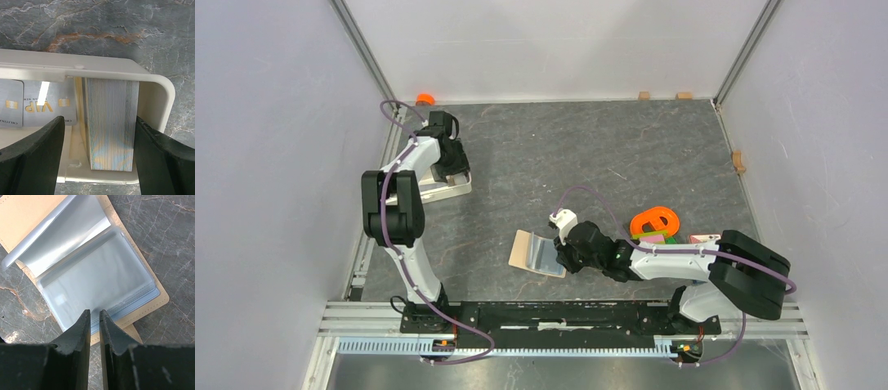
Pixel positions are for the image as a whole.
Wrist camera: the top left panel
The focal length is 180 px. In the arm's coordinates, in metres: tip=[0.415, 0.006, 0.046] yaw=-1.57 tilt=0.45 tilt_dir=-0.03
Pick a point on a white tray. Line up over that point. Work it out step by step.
White tray: at (156, 91)
Going straight down, the gripper lands at: (97, 120)
Offset right in the image ≈ 0.040 m
Offset up in the image ≈ 0.034 m
Image right, in the arm's axes = (cos(yaw), sin(yaw)) = (cos(-1.57), sin(-1.57)) = (0.001, -1.000)
Image up, in the arm's axes = (-sin(yaw), cos(yaw)) = (1.000, 0.001)
Move = offset right × image right + offset up × image up = 0.040 × (0.001, -1.000) + 0.034 × (1.000, 0.001) = (0.034, -0.040) m
Target = tip + move = (0.415, 0.006) + (0.034, -0.040) = (0.449, -0.034) m
Distance to move = √(0.034² + (-0.040)²) = 0.052 m
Lined up already (within 0.02 m)? 0.052 ≥ 0.02, so no
